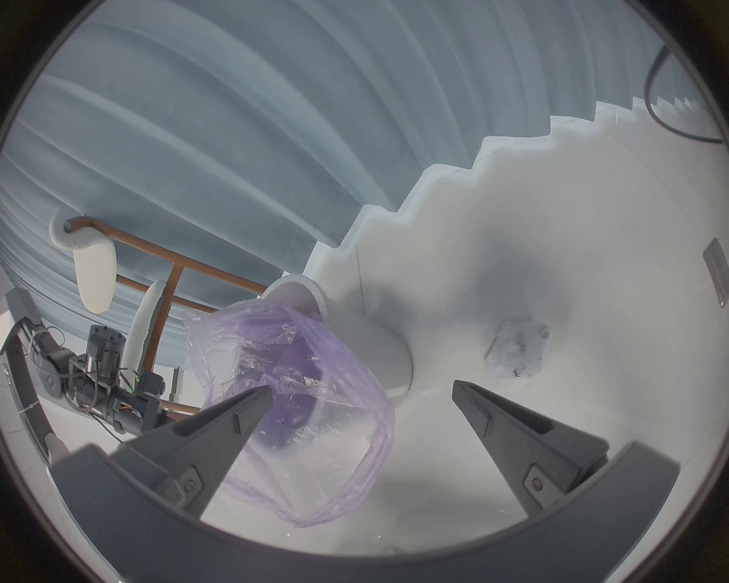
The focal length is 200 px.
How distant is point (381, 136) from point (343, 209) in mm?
212

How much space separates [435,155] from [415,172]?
67mm

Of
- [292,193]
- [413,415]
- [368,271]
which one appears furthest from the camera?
[368,271]

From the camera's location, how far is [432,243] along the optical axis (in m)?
0.40

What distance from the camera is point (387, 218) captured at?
0.50 m

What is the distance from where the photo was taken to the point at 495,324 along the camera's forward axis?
277 mm

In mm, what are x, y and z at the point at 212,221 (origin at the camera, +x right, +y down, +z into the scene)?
(-382, -180, 404)

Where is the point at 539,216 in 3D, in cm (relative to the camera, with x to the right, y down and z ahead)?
(31.5, -13.6, 26.5)

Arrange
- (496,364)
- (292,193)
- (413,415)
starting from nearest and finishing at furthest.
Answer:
(496,364) < (413,415) < (292,193)

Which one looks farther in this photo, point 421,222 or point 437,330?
point 421,222

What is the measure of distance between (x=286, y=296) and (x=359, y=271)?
0.804ft

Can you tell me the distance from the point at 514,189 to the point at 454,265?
0.21m

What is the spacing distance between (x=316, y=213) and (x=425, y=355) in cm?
40.4

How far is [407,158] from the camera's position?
15.44 inches

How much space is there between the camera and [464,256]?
1.133ft

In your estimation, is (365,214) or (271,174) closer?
(271,174)

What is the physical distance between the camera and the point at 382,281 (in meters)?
0.45

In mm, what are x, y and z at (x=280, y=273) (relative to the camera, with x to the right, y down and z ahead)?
(-318, -70, 717)

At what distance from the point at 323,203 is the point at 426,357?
0.42m

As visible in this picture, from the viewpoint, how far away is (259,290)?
0.55 meters

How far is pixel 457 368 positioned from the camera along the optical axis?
11.48 inches

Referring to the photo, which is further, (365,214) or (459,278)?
(365,214)

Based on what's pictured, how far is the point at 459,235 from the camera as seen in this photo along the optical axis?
36.3cm
